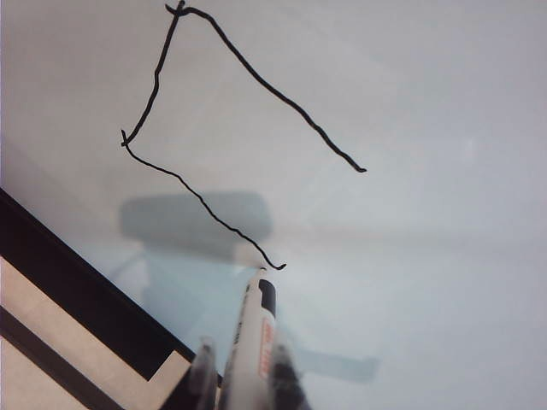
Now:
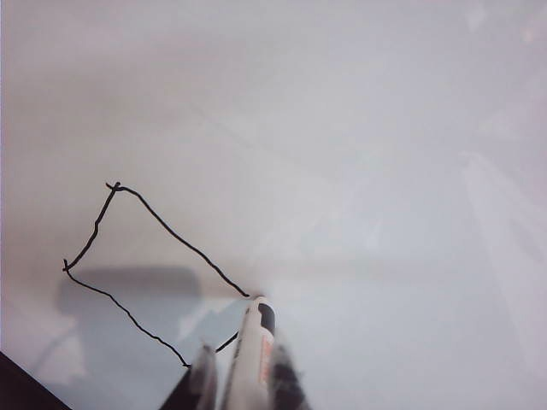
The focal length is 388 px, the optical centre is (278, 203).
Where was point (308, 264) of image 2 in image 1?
[478, 111]
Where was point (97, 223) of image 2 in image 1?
[157, 73]
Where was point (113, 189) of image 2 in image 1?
[175, 13]
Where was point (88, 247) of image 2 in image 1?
[148, 110]
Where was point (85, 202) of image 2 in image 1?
[140, 41]
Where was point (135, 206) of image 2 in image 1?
[206, 39]
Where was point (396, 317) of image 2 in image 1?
out of view
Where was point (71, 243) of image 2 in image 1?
[128, 106]
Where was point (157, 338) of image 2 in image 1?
[236, 231]
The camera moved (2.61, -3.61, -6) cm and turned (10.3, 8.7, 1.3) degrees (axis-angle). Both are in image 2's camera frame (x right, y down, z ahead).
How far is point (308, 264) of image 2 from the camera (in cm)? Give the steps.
Same point in image 1: (478, 111)
Lens distortion: small
With the camera's turn undone = (478, 111) rotated by (-10.3, -8.7, -1.3) degrees = (403, 182)
Parallax in x = 403 - 308 = 95 px
Pixels from centre = 403 - 278 = 125 px
Depth = (focal length · move right - pixels from centre · move ahead) / parallax = (388 · 2.61 - 125 · (-6)) / 95 = (1012.68 - (-750)) / 95 = 1762.68 / 95 = 18.6 cm
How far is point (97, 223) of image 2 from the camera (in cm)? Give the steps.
Same point in image 1: (157, 73)
Lens distortion: small
With the camera's turn undone = (157, 73) rotated by (-10.3, -8.7, -1.3) degrees = (93, 145)
Parallax in y = 145 - 223 = -78 px
Pixels from centre = 145 - 203 = -58 px
Depth = (focal length · move down - pixels from centre · move ahead) / parallax = (388 · (-3.61) - (-58) · (-6)) / (-78) = (-1400.68 - 348) / (-78) = -1748.68 / (-78) = 22.4 cm
